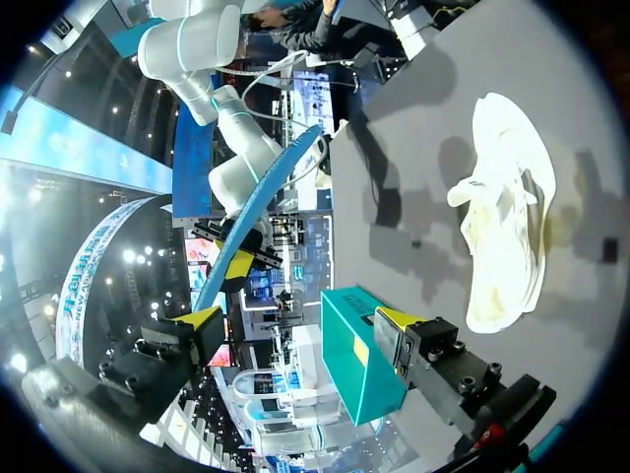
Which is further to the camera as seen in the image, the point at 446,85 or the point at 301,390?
the point at 301,390

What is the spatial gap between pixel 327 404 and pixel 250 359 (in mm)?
2911

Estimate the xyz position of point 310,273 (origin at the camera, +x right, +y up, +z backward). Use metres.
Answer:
(0.054, -1.066, -5.890)

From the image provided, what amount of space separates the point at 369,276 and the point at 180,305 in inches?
274.01

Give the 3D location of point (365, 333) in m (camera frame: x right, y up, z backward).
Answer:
(0.124, -0.211, -0.406)

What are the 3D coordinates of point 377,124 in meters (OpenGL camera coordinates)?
(0.194, 0.314, -0.507)

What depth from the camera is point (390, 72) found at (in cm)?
132.9

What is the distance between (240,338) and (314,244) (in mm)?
3835

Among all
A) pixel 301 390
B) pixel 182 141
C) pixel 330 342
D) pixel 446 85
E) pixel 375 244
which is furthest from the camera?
pixel 301 390

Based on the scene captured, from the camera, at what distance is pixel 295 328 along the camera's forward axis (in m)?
5.92

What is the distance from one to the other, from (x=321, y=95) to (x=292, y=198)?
1445 mm

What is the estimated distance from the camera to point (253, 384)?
5.02 meters

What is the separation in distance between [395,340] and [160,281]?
661.4 cm

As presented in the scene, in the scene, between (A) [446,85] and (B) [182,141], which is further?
(B) [182,141]

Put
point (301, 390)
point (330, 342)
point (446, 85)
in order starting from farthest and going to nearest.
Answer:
1. point (301, 390)
2. point (330, 342)
3. point (446, 85)

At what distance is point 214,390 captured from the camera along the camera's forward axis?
5267mm

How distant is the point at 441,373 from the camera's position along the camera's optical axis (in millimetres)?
42

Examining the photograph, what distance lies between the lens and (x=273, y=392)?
4.90 m

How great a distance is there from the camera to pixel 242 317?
19.681 ft

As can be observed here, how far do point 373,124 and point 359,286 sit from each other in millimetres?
541

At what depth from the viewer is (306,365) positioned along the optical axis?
5.10 metres

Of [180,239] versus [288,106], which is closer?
[288,106]

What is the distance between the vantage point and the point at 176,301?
549.5 cm
